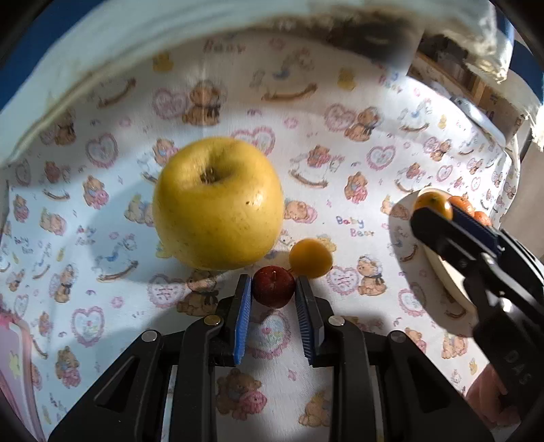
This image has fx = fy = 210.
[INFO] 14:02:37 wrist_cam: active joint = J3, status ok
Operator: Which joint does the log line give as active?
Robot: Joint J3
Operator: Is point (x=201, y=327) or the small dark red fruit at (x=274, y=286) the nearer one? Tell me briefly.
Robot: Point (x=201, y=327).
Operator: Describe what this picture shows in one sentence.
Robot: A black gripper reaches towards a small dark red fruit on a cloth patterned with teddy bears and hearts, with a big yellow fruit, a small orange one and a white dish nearby.
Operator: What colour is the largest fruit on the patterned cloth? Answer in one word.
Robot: Yellow
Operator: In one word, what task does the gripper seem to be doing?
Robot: Grasping
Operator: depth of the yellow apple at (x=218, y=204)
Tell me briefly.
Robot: The yellow apple at (x=218, y=204) sits about 9.4 cm away.
